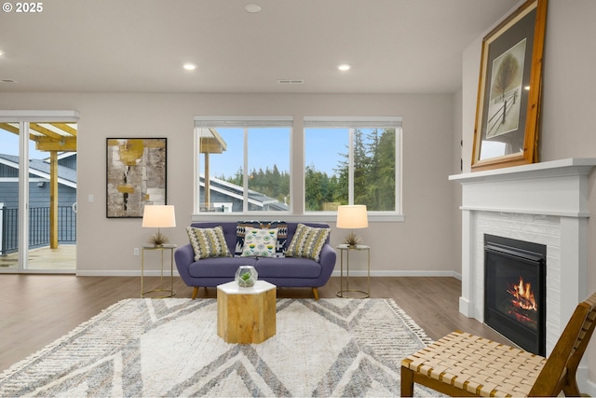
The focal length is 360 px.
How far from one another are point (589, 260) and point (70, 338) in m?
3.72

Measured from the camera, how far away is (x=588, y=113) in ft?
7.09

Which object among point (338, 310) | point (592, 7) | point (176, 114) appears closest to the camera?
point (592, 7)

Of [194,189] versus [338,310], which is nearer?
[338,310]

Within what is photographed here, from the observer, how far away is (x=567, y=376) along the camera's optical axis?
1378 mm

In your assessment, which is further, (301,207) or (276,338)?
(301,207)

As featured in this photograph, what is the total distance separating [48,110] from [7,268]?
8.19 ft

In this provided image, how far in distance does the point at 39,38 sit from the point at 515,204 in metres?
4.59

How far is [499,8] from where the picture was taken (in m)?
2.96

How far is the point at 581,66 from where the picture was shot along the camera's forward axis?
221cm

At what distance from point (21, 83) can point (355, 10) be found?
15.4ft

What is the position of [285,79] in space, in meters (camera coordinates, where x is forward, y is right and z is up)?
(4.75, -0.17, 1.58)

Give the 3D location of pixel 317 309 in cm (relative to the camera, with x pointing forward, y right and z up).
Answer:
(367, 20, -113)

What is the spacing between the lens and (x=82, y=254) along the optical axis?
539 cm

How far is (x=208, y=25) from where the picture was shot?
3275 millimetres

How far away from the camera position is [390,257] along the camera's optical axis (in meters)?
5.38

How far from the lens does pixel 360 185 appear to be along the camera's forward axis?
18.2 ft

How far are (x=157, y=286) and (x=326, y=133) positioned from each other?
324 centimetres

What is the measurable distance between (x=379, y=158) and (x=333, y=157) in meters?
0.71

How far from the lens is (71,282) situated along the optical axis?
491cm

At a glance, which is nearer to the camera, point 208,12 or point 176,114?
point 208,12

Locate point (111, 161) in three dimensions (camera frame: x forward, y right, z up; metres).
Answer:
(5.39, -2.80, 0.56)

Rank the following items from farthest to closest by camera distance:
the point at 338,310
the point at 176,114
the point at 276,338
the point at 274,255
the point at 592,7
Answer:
the point at 176,114
the point at 274,255
the point at 338,310
the point at 276,338
the point at 592,7
